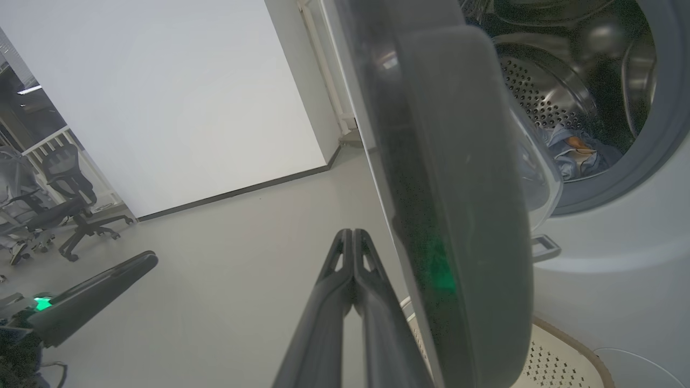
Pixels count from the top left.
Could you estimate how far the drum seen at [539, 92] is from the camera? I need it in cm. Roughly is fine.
60 cm
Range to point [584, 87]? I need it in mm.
524 mm
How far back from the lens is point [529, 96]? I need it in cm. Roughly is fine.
63 cm
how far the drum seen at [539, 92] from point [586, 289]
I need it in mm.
486 mm
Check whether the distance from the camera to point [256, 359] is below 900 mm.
Yep
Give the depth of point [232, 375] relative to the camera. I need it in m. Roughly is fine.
0.71 m
